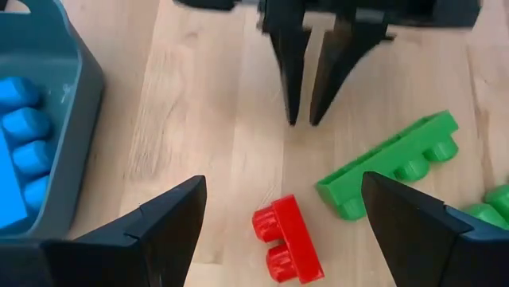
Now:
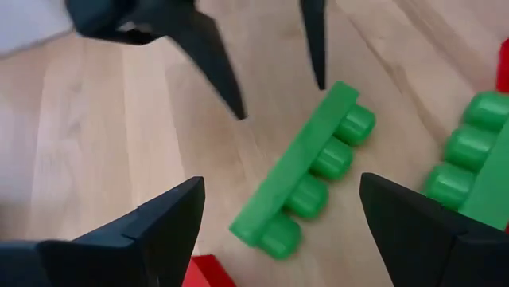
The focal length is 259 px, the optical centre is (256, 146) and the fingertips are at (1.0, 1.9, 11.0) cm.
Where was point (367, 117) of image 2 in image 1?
[451, 150]
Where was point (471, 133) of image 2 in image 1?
out of view
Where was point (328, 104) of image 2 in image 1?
[428, 127]
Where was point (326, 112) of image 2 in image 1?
[424, 133]
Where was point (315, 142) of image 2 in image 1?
[405, 152]
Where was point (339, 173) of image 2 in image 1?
[412, 181]
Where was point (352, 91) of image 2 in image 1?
[454, 123]
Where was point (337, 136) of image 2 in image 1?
[424, 155]
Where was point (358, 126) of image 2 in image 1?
[441, 154]
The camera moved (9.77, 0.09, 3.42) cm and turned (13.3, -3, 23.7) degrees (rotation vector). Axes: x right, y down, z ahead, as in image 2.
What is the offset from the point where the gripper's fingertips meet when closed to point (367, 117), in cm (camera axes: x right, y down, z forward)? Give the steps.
Match in image 1: (451, 150)
Lens distortion: small
Corrected for the turn = (451, 150) rotated by (-13.3, 3, -23.7) degrees = (468, 125)
Disparity in x = 468 - 367 = 101 px
Pixels from centre = 468 - 256 = 212 px
Depth = (focal length · move right - pixels from centre · move ahead) / disparity = (259 · 9.77 - 212 · 3.42) / 101 = (2530.43 - 725.04) / 101 = 1805.39 / 101 = 17.9 cm
Right of the camera = (x - centre x) · depth / focal length = (367 - 256) · 17.9 / 259 = 7.7 cm
Down from the camera = (y - centre y) · depth / focal length = (117 - 146) · 17.9 / 259 = -2.0 cm
From the fingertips = (right, down, depth) - fingertips = (7.7, -2.0, 17.9) - (1.0, 1.9, 11.0) = (6.7, -3.9, 6.9) cm
Between the fingers? no
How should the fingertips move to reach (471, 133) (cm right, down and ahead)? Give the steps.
Match in image 1: out of view, so can't triangulate
Depth ≈ 15.3 cm
Right of the camera ≈ 12.9 cm
Down from the camera ≈ -0.8 cm
From the fingertips = (right, down, depth) - fingertips = (12.9, -0.8, 15.3) - (1.0, 1.9, 11.0) = (11.9, -2.7, 4.3) cm
Between the fingers? no
